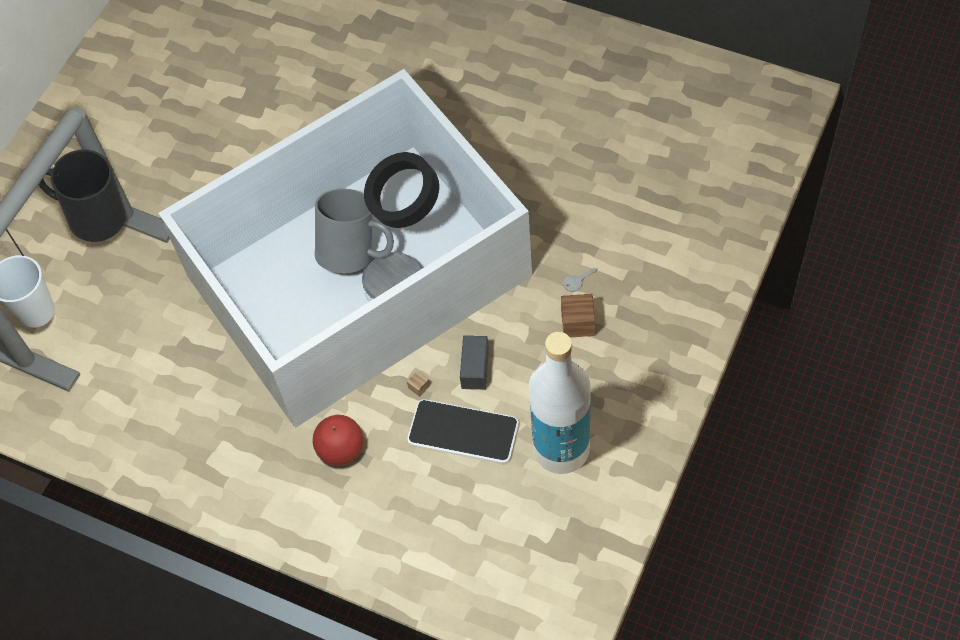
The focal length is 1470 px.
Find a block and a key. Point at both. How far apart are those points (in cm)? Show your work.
Block: at (474, 362), depth ≈ 200.1 cm
Key: at (576, 281), depth ≈ 209.2 cm
Offset across the image ≈ 18.3 cm
Depth offset = 209.2 - 200.1 = 9.1 cm
Straight-line distance = sqrt(offset across the image^2 + depth offset^2) = sqrt(18.3^2 + 9.1^2) = 20.4 cm
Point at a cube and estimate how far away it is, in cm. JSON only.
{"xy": [418, 383], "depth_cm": 200.9}
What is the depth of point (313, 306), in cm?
209.9
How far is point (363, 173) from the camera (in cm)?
219.4
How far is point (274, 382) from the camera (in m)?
1.91
